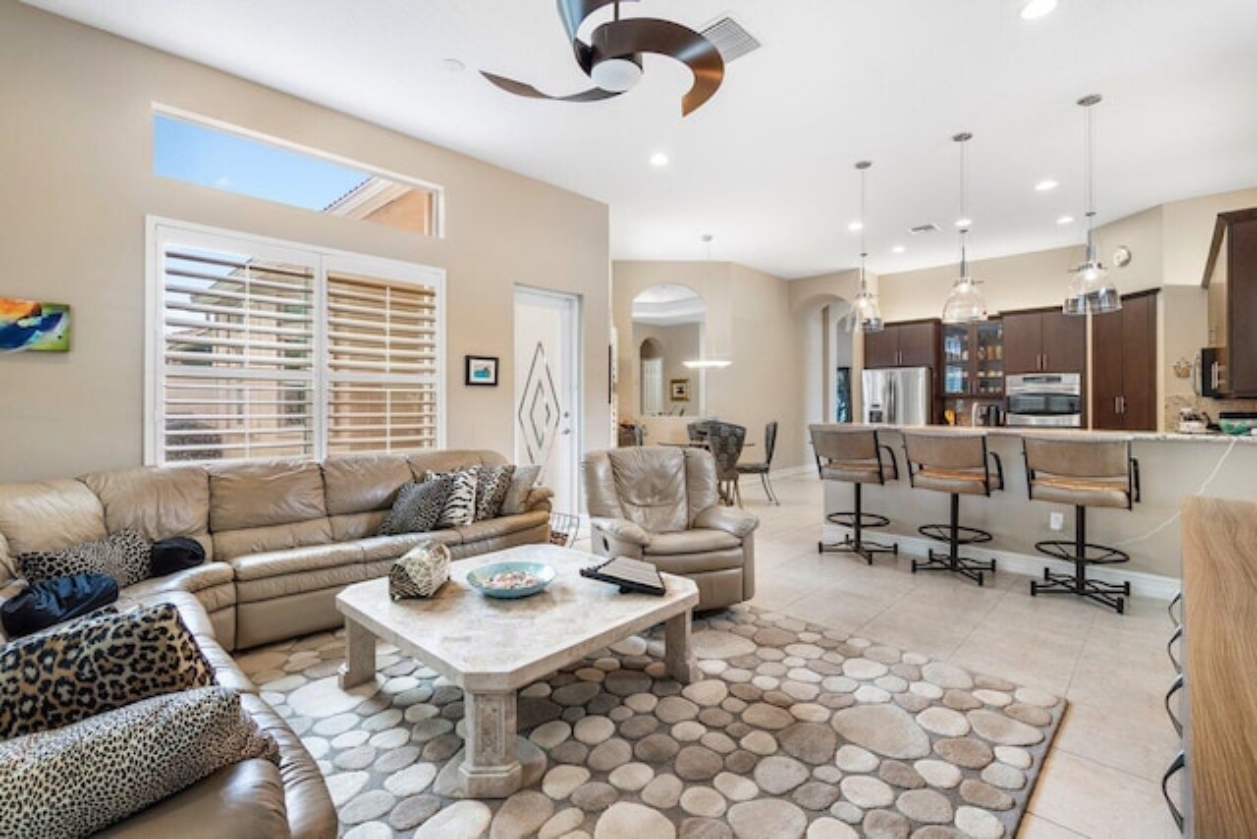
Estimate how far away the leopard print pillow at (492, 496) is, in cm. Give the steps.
Edges: (496, 465), (492, 518)
Physical span ≈ 36.5 cm
Span in pixels = √((496 - 492)² + (518 - 465)²) = 53 px
Focal length ≈ 570 px
Depth = focal length · physical span / span in pixels = 570 · 36.5 / 53 = 392.5 cm
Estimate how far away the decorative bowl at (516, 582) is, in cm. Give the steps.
Edges: (466, 578), (554, 578)
Physical span ≈ 38.9 cm
Span in pixels = 554 - 466 = 88 px
Depth = focal length · physical span / span in pixels = 570 · 38.9 / 88 = 252.0 cm
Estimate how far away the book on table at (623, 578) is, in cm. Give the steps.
Edges: (581, 569), (665, 586)
Physical span ≈ 38.1 cm
Span in pixels = √((665 - 581)² + (586 - 569)²) = 86 px
Depth = focal length · physical span / span in pixels = 570 · 38.1 / 86 = 252.5 cm
